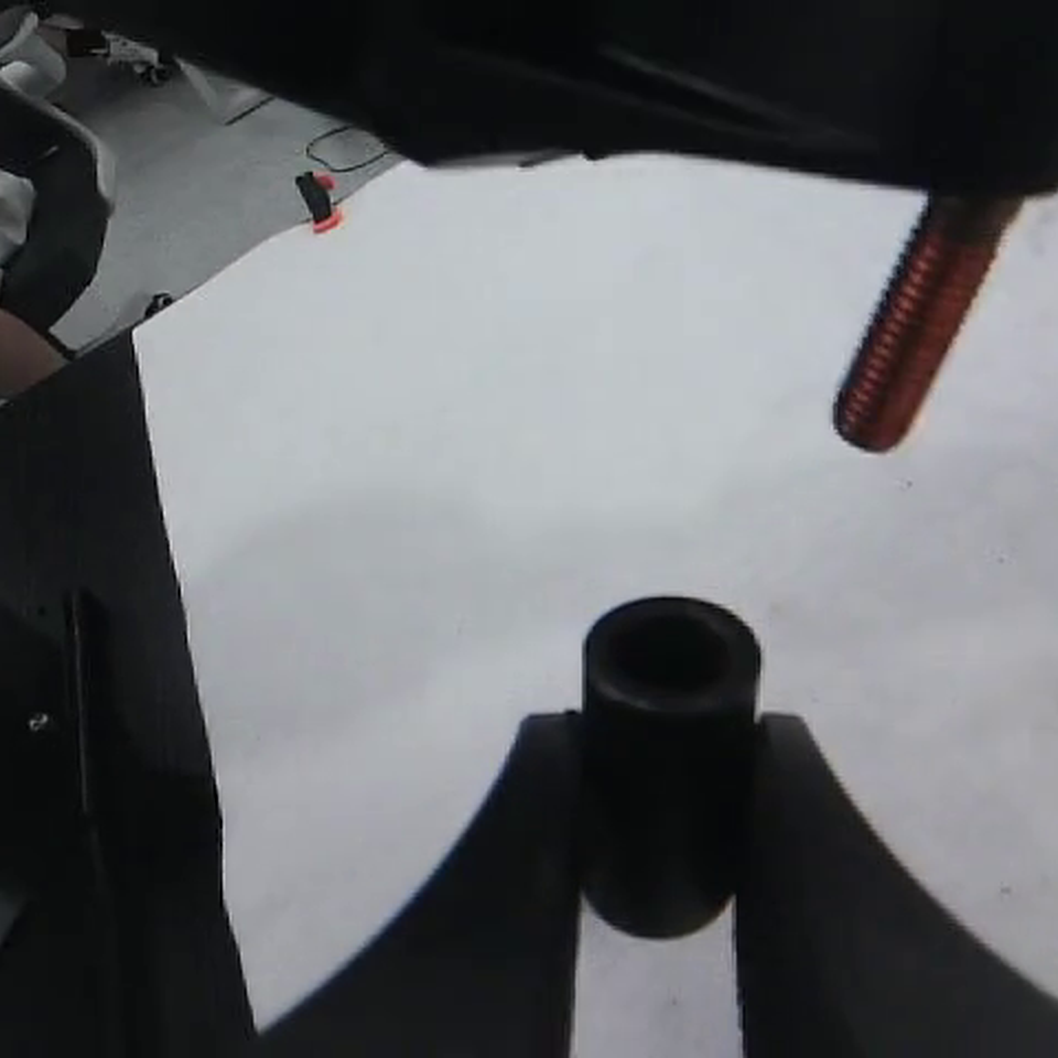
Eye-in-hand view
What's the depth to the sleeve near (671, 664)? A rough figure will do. The distance between the lens and the sleeve near (671, 664) is 11 centimeters.
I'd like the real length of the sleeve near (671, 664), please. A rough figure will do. In the real world, the longest dimension of the sleeve near (671, 664) is about 4 centimeters.
